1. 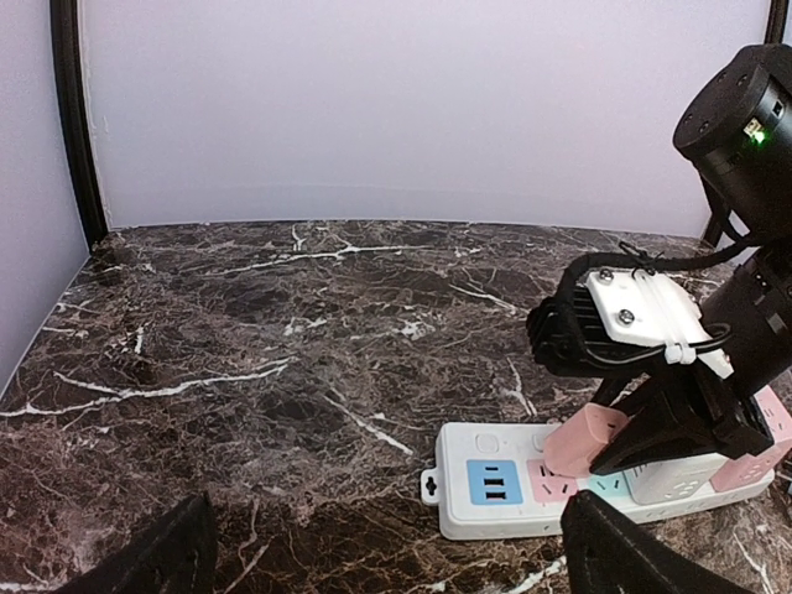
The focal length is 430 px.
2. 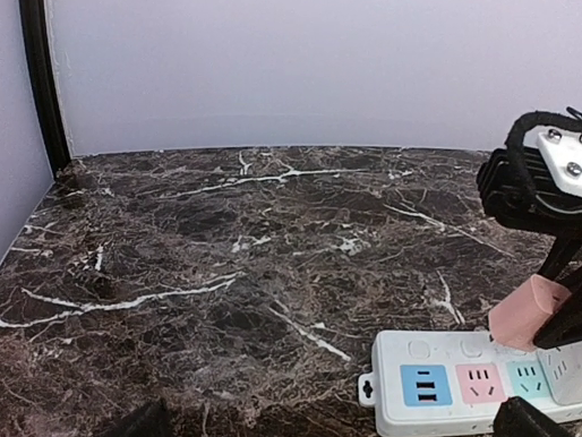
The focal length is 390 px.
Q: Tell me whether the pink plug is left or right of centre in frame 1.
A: right
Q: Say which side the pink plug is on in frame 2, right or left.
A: right
